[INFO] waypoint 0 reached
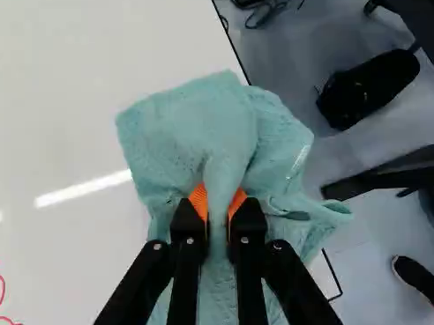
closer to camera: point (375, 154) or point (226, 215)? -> Point (226, 215).
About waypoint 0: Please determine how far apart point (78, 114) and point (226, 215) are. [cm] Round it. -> Roughly 20 cm.
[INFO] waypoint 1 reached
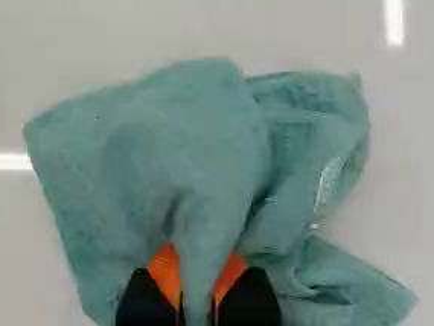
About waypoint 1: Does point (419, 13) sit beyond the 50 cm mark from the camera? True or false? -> False.
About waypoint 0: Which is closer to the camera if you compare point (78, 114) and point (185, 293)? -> Point (185, 293).
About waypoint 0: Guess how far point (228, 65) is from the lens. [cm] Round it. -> Roughly 23 cm.
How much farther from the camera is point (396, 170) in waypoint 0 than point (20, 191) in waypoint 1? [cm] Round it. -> 55 cm.
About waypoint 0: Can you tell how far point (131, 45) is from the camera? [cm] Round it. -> Roughly 24 cm.
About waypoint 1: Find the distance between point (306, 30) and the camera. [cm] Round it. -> Roughly 24 cm.
